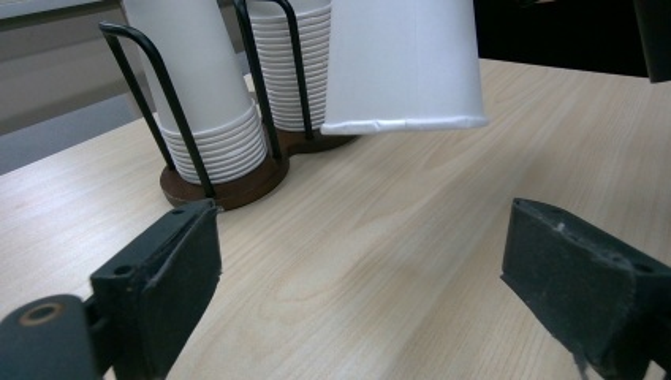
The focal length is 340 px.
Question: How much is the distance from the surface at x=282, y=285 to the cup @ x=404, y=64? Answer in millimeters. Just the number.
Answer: 134

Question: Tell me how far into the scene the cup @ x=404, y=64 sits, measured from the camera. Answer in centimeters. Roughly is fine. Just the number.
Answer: 13

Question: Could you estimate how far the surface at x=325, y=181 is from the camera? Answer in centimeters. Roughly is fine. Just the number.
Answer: 28

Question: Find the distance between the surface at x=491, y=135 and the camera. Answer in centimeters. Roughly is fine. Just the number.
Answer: 31

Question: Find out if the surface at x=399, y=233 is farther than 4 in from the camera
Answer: Yes.

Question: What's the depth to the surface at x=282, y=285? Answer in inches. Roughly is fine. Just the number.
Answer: 8

